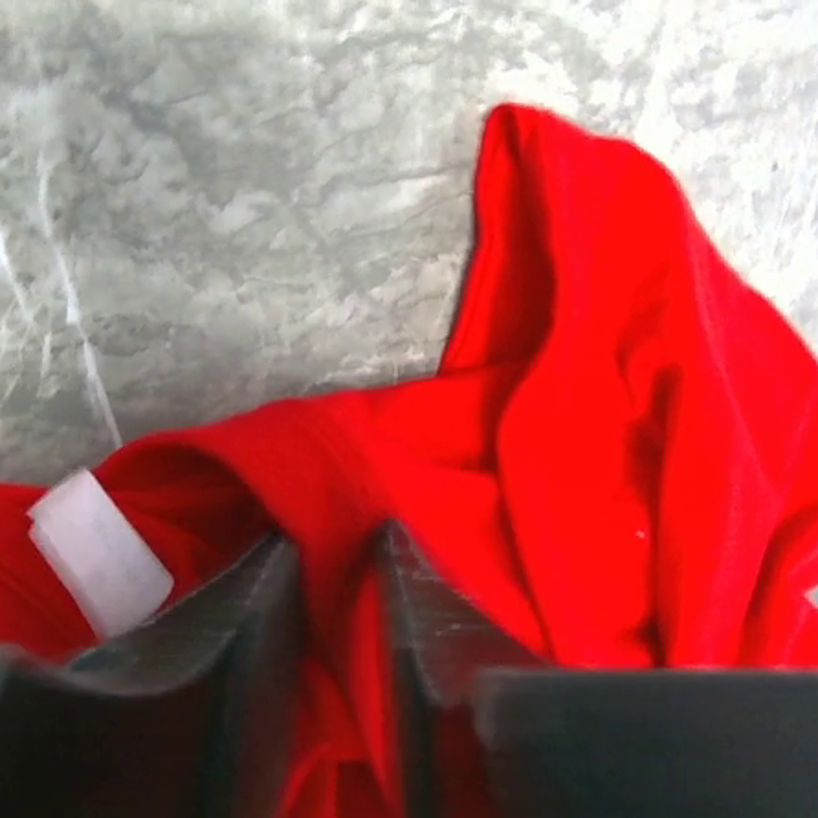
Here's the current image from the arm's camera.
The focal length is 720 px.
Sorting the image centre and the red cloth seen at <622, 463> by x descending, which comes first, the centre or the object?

the object

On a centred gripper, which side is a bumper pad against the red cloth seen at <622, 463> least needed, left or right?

left

